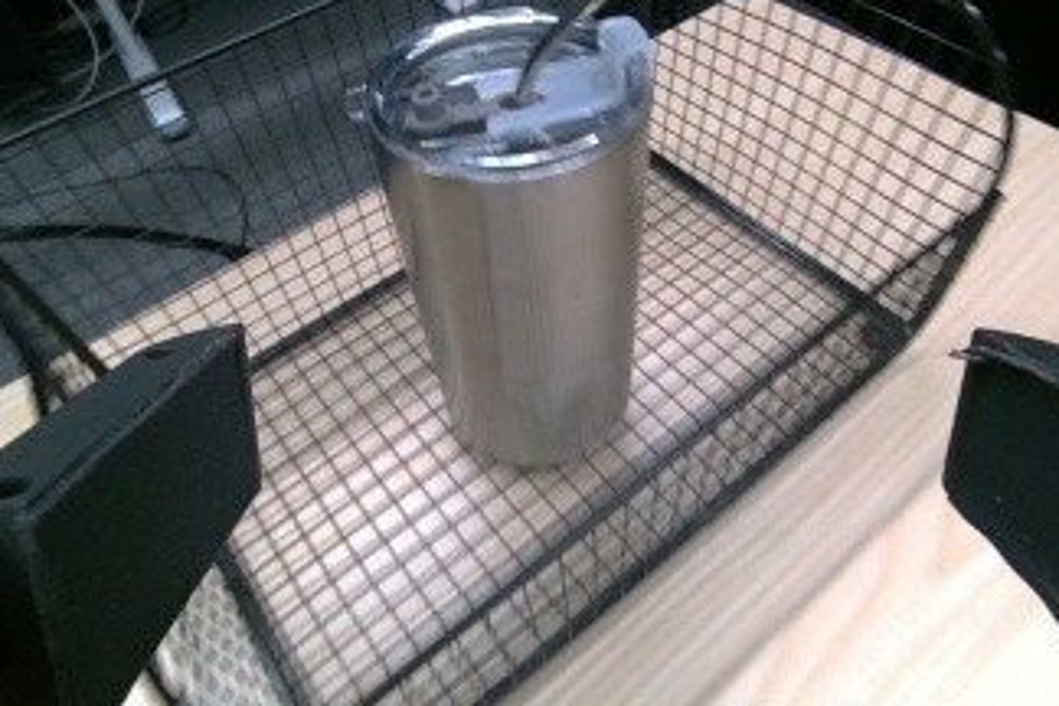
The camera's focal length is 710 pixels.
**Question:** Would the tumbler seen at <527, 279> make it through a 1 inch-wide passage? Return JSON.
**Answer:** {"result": false}

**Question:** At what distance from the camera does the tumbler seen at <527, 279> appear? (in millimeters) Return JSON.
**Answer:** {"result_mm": 217}

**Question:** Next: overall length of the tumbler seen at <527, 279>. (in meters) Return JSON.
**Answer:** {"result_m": 0.177}

